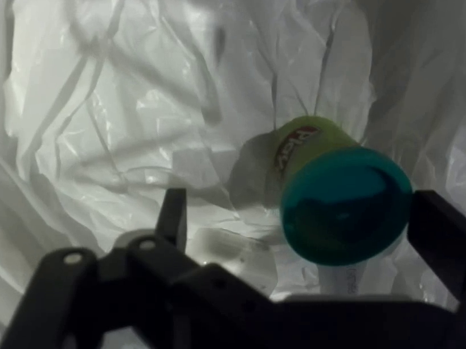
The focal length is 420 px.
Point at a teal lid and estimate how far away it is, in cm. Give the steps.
Pixel: (346, 196)
Endpoints: (282, 225), (410, 186)
Size in pixels = √((410 − 282)² + (225 − 186)²) = 134 px
Real size ≈ 4.9 cm
Depth = focal length × real size ÷ size in pixels = 420 × 4.9 ÷ 134 = 15.4 cm
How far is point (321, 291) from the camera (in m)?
0.246
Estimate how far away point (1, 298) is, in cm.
16.2
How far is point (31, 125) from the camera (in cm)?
19.3
